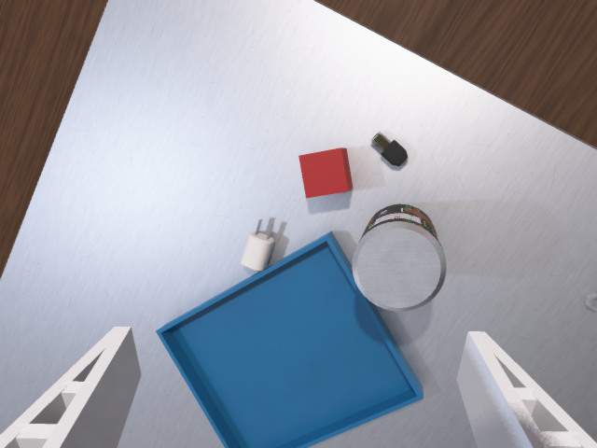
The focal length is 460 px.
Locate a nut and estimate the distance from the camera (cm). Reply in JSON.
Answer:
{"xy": [590, 300], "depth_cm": 41.0}

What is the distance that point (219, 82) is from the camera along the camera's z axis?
1.517 ft

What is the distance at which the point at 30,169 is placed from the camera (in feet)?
4.340

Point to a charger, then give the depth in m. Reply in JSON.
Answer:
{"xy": [257, 249], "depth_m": 0.454}

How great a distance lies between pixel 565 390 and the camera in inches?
17.05

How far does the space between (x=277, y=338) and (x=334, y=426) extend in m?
0.107

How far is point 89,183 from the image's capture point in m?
0.513

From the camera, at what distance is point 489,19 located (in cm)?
100.6

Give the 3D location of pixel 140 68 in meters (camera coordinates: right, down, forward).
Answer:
(-0.163, -0.160, 0.479)

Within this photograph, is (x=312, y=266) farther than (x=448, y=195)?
Yes

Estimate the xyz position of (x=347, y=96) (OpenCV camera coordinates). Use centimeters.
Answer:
(4.6, -12.0, 43.7)

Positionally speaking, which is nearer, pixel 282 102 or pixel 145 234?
pixel 282 102

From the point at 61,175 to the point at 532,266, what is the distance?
496mm

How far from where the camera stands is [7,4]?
126.0cm

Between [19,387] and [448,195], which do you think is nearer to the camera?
[448,195]

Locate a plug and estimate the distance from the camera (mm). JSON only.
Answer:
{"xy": [390, 149], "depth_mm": 422}

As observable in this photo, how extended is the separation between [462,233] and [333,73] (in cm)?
19.2

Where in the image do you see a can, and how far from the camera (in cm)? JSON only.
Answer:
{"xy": [399, 259], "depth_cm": 32.7}

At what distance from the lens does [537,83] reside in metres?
1.004

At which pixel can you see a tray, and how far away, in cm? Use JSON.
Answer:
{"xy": [291, 354], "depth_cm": 48.6}

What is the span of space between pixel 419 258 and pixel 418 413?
0.224m

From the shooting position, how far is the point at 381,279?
332mm

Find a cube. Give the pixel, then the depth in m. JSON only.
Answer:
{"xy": [326, 173], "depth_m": 0.413}
